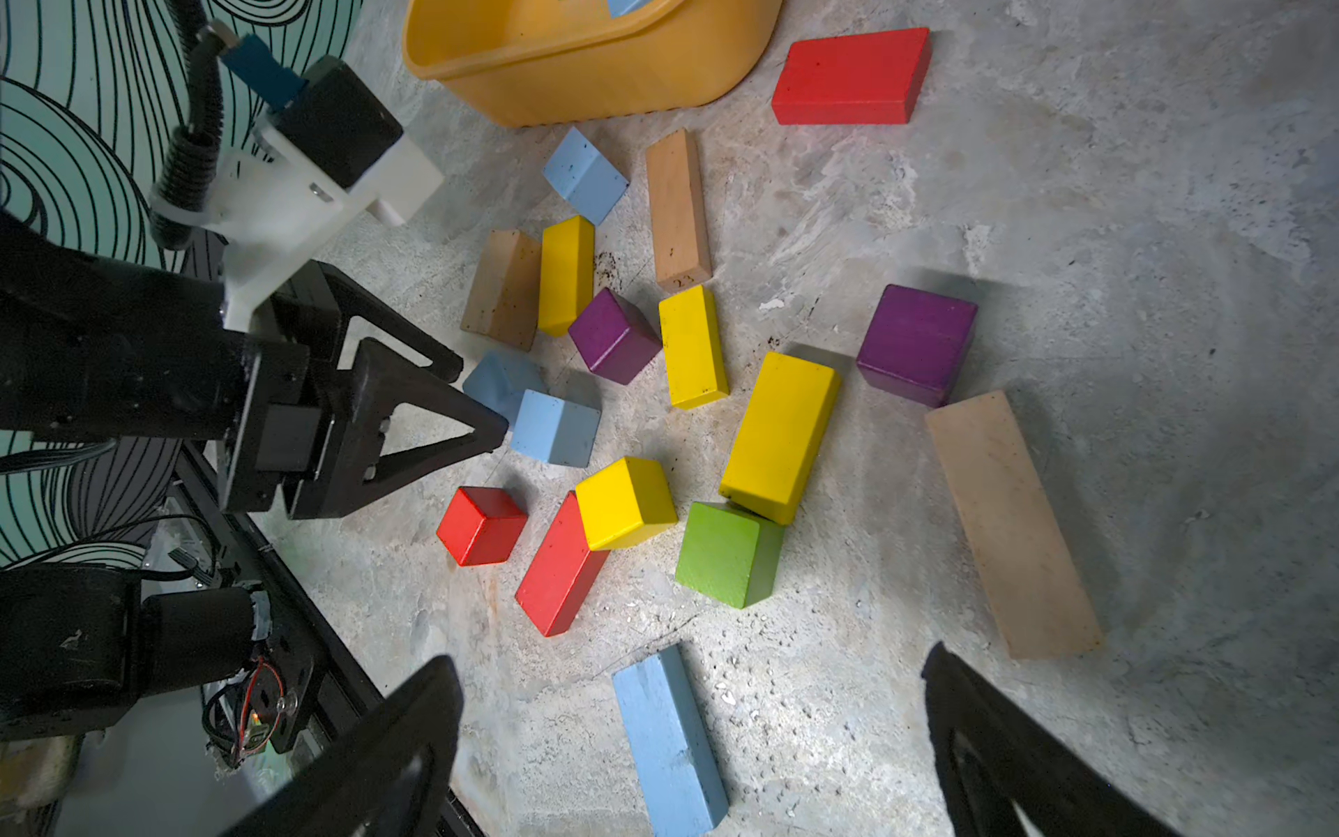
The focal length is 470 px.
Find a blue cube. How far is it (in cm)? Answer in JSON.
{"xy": [583, 176], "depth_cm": 25.1}
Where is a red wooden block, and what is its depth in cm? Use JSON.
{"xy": [853, 79], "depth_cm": 20.2}
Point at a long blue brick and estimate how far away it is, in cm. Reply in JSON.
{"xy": [662, 722], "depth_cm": 19.3}
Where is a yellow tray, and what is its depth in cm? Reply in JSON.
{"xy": [541, 62], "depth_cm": 24.5}
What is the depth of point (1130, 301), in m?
0.157
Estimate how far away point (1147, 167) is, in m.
0.161
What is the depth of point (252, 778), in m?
0.339
